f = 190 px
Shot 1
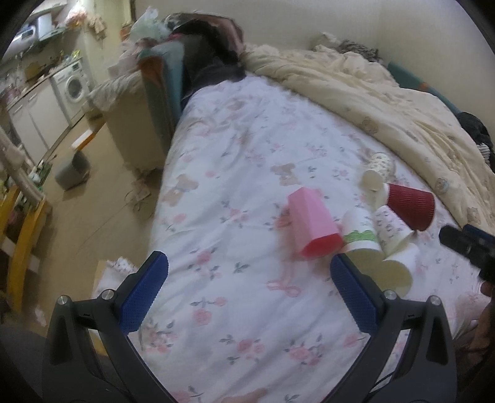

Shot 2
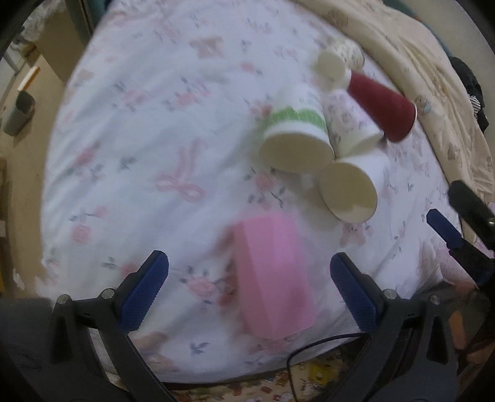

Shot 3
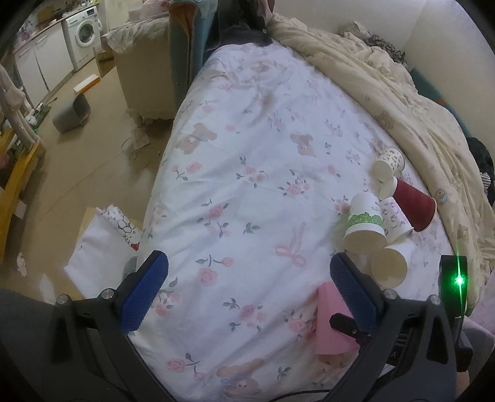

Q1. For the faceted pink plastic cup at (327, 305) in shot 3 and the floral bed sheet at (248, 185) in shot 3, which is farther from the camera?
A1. floral bed sheet

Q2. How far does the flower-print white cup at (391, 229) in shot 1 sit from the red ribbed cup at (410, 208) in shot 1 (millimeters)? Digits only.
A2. 93

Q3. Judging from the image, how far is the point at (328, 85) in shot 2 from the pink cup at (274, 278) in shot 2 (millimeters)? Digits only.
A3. 287

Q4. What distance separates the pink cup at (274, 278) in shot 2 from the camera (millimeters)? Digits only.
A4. 131

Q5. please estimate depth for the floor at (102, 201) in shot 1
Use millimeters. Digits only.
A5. 873

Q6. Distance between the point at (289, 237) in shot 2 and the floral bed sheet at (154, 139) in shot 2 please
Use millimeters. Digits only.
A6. 161

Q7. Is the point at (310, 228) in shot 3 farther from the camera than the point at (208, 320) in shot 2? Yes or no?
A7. Yes.

